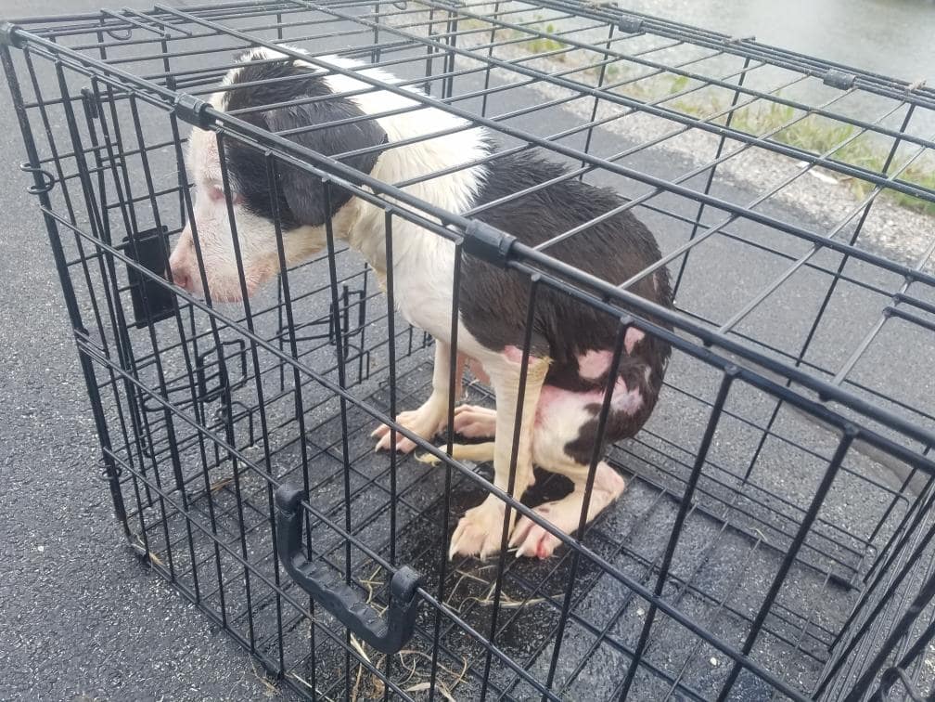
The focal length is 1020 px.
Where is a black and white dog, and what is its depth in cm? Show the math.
Location: (431, 273)
Opposite edges: (225, 79), (633, 435)
Apparent size = √((633 − 225)² + (435 − 79)²) = 541 px
Real size ≈ 46.0 cm
Distance = focal length × real size / apparent size = 1020 × 46.0 / 541 = 86.7 cm
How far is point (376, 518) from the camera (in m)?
0.983
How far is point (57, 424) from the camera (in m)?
1.067
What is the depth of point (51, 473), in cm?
100.8
